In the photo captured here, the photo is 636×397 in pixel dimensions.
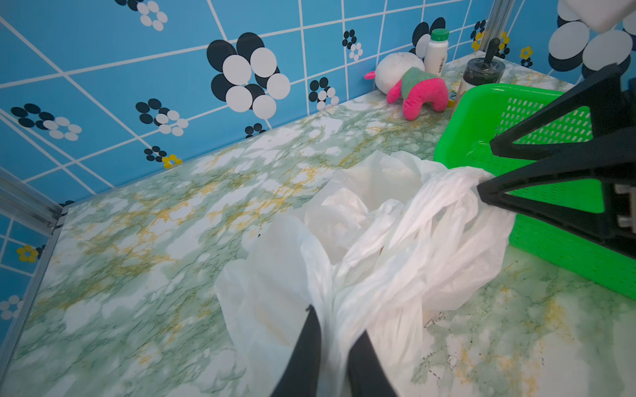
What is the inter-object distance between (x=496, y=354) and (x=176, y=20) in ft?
2.04

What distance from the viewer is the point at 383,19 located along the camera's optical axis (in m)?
0.53

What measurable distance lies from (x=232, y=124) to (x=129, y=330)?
383 millimetres

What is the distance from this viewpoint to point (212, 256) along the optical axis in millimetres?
333

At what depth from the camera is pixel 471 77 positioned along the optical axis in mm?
409

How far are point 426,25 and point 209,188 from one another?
2.114 ft

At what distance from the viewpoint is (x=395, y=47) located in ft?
1.92

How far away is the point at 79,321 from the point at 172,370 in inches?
6.31

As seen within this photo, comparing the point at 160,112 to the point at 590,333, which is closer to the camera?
the point at 590,333

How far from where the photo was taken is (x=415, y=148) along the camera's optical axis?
44.1cm

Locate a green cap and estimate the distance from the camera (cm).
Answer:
[440,34], 52.6 cm

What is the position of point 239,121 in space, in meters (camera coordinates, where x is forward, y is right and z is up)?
(0.517, -0.215, 0.137)

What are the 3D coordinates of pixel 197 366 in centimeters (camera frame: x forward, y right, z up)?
(25.1, -15.1, -19.3)

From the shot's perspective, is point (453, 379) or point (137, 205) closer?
point (453, 379)

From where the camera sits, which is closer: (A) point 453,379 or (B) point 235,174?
(A) point 453,379

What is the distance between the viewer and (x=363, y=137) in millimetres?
474

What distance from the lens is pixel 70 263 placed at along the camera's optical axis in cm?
35.1

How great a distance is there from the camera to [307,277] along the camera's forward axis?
102 mm
